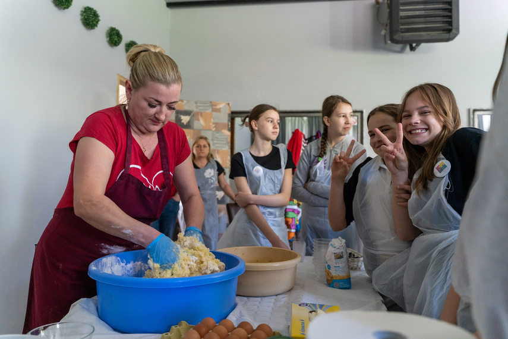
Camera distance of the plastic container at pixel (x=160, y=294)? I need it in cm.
116.6 cm

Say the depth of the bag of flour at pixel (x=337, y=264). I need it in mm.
1564 mm

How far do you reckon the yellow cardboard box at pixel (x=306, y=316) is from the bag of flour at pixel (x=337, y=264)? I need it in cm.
40.2 cm

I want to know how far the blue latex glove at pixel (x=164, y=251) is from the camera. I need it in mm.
1331 mm

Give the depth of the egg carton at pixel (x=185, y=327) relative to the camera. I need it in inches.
43.9 in

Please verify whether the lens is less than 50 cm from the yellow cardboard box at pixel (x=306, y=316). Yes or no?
No

